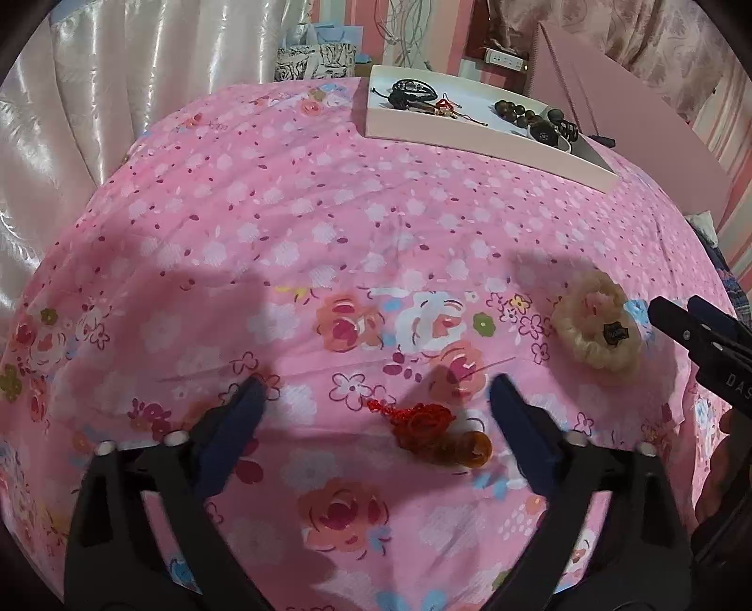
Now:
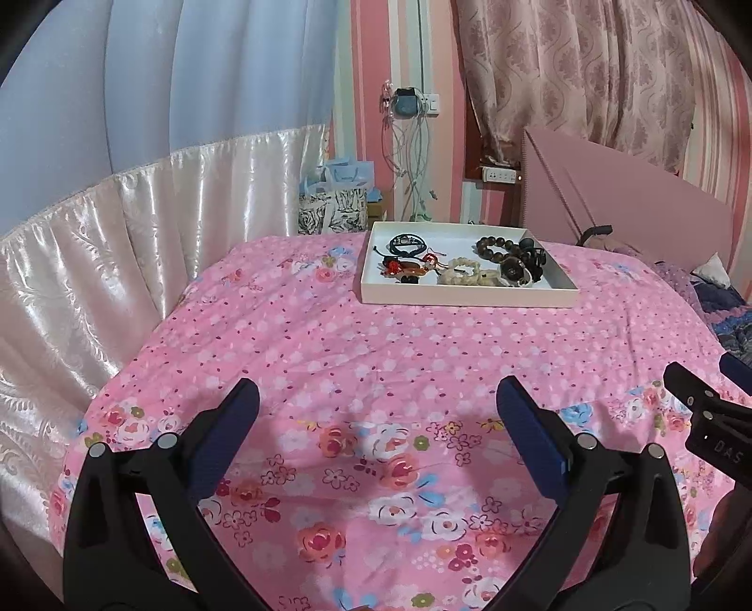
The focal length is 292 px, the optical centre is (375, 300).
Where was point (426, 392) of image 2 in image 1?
[475, 248]
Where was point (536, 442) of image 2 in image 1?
on the gripper
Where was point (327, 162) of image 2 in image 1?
[309, 25]
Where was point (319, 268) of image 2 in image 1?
[305, 100]
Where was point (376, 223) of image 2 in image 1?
[375, 68]
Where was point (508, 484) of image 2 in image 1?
[594, 393]
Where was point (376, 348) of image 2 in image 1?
[394, 184]
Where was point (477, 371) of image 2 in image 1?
[531, 231]
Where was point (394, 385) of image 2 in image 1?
[428, 235]
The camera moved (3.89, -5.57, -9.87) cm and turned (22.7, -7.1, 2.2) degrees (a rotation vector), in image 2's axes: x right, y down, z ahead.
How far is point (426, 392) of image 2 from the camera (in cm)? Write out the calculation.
In image 1: (475, 248)
Lens distortion: small
With the camera's turn undone = (475, 248) rotated by (-22.7, 7.1, -2.2) degrees = (519, 361)
Parallax in x = 519 − 426 = 93 px
Pixels from centre = 519 − 375 = 144 px
Depth = (focal length × move right − pixels from centre × move ahead) ÷ parallax = (292 × 3.89 − 144 × (-9.87)) ÷ 93 = (1135.88 − (-1421.28)) ÷ 93 = 2557.16 ÷ 93 = 27.5 cm
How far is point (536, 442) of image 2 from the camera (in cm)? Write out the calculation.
In image 1: it moves with the camera, so can't triangulate
Estimated depth ≈ 7.4 cm
